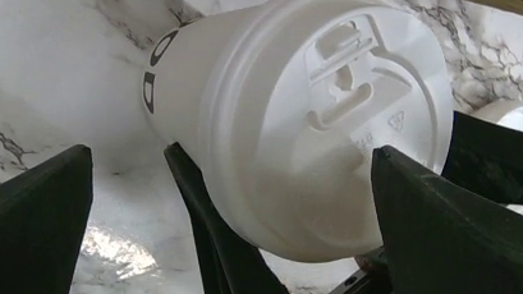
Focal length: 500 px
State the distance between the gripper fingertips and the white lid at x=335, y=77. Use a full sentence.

The separation between the fingertips and the white lid at x=335, y=77 measures 3.9 centimetres.

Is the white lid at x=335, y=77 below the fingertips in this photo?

No.

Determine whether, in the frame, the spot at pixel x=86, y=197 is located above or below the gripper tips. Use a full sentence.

The spot at pixel x=86, y=197 appears below the gripper tips in the frame.

